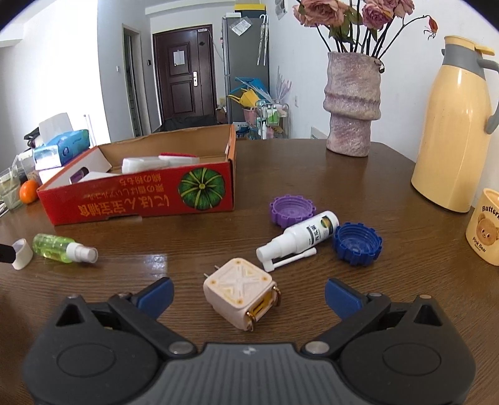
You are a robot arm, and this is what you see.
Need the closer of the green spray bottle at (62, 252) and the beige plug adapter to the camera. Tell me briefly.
Looks like the beige plug adapter.
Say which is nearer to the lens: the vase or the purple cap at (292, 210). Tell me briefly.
Closer: the purple cap
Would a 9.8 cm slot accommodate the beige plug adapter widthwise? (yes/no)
yes
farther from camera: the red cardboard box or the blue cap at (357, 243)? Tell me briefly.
Looks like the red cardboard box.
